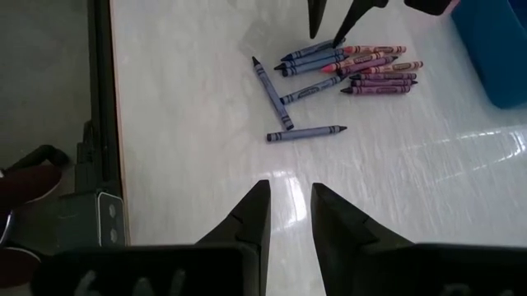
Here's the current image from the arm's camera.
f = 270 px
i need the depth for the grey-blue crayon seen at (282,114)
~273 mm

Find the left/right offset of the blue crayon seen at (311,90) relative to the tips of the gripper.
41 mm right

Does the extended centerline of the gripper come within 23 mm of the grey-blue crayon seen at (282,114)?
yes

how much do we shift the wrist sideways to center the fingers on the purple crayon seen at (387,60)
144 mm right

How far into the scene is the purple crayon seen at (387,60), counting from the camera?
~338 mm

